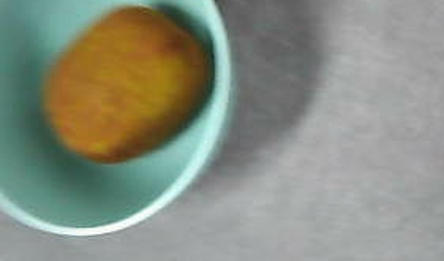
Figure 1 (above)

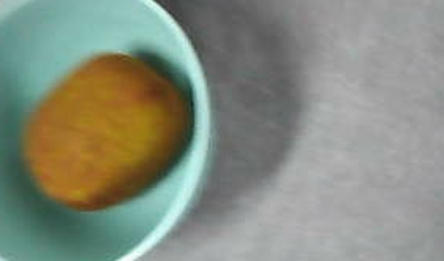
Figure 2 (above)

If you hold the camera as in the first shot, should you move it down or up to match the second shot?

Up

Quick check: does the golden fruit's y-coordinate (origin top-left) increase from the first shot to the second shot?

Yes

